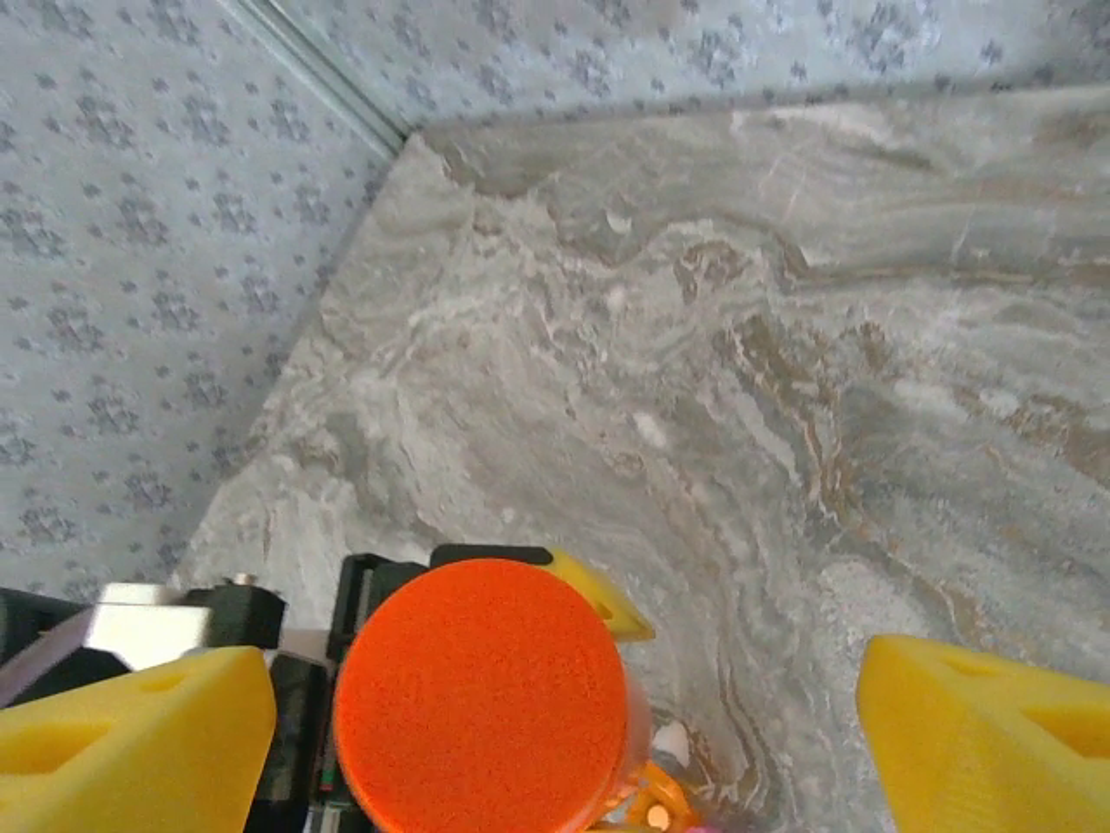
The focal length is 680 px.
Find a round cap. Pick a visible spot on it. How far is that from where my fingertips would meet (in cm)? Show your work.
Where the fingertips would meet: pixel (565, 673), depth ~ 9.3 cm
Round cap: pixel (483, 698), depth ~ 11.4 cm
Forward = object depth - fingertip depth = 11.4 - 9.3 = 2.1 cm
Right of the fingertips ~ -1.4 cm
Down from the fingertips ~ 1.2 cm
Total distance = sqrt(forward**2 + right**2 + down**2) = sqrt(2.1**2 + (-1.4)**2 + 1.2**2) = 2.8 cm
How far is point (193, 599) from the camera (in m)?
0.170
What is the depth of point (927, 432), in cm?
34.0
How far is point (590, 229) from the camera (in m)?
0.533
